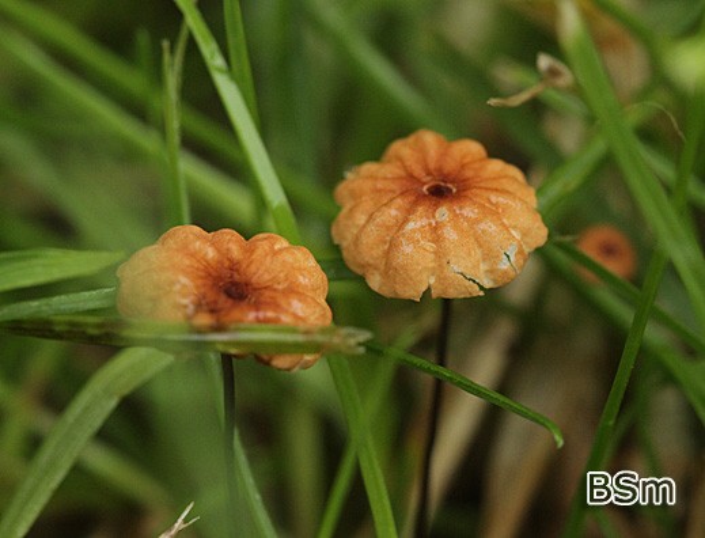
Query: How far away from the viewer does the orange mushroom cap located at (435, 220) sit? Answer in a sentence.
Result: In this image, the depth of the orange mushroom cap located at (435, 220) is roughly 10.4 cm.
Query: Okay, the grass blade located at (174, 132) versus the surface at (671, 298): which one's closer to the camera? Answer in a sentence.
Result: Of the grass blade located at (174, 132) and the surface at (671, 298), the camera is closer to the grass blade located at (174, 132).
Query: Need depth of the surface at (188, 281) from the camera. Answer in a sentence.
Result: The camera sees the surface at (188, 281) at a depth of 9.7 cm.
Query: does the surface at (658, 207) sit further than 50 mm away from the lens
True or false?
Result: True
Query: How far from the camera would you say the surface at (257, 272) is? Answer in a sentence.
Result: From the lens, the surface at (257, 272) is about 9.9 cm away.
